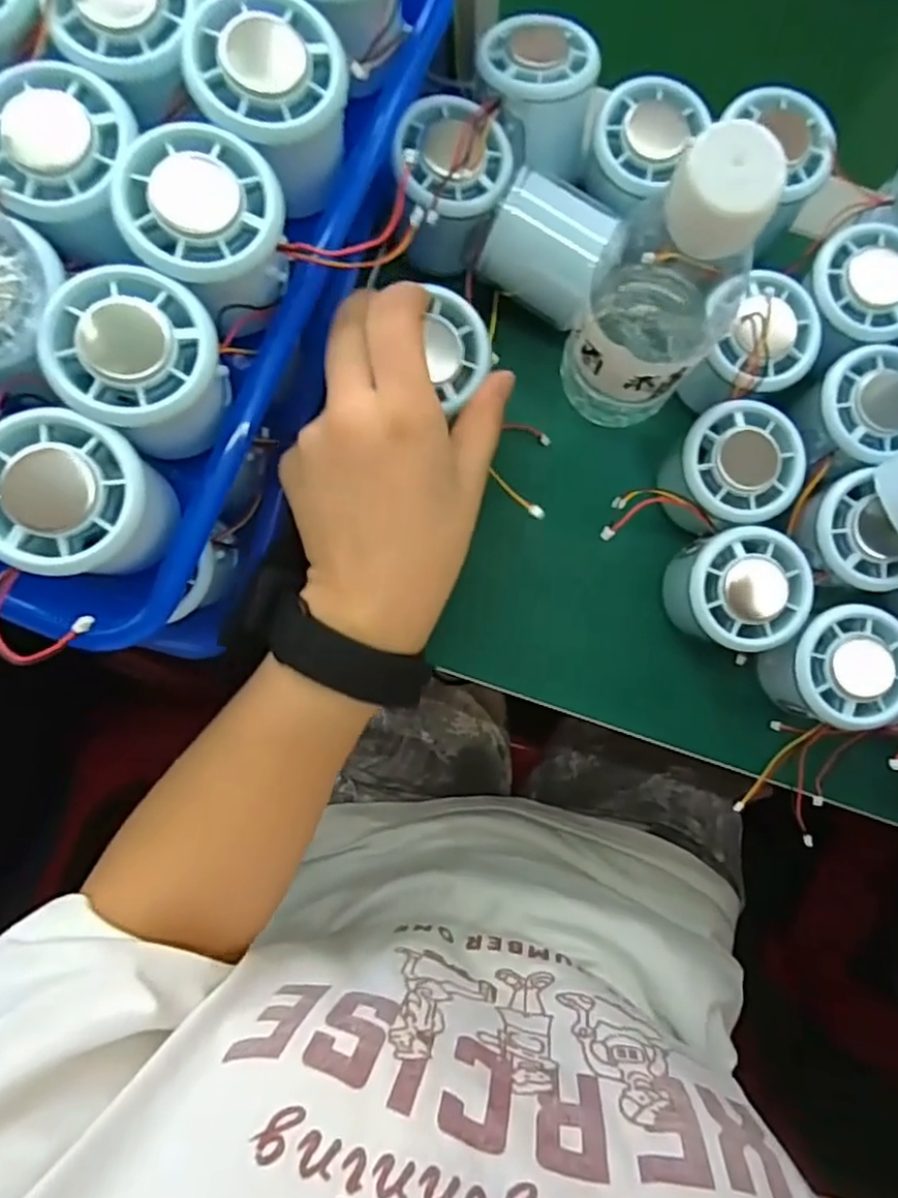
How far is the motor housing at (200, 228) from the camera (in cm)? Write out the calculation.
Opposite edges: (127, 152), (285, 290)
Physical size: about 8.0 cm
Size in pixels = sqrt((285 - 127)^2 + (290 - 152)^2) = 210 px
Focal length: about 680 px
Depth = focal length * physical size / size in pixels = 680 * 8.0 / 210 = 25.9 cm
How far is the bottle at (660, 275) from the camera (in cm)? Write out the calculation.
Opposite edges: (753, 121), (599, 427)
Physical size: about 14.4 cm
Size in pixels = sqrt((753 - 599)^2 + (427 - 121)^2) = 343 px
Depth = focal length * physical size / size in pixels = 680 * 14.4 / 343 = 28.5 cm
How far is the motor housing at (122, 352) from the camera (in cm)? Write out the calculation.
Opposite edges: (146, 268), (146, 455)
Physical size: about 7.2 cm
Size in pixels = 455 - 268 = 187 px
Depth = focal length * physical size / size in pixels = 680 * 7.2 / 187 = 26.2 cm
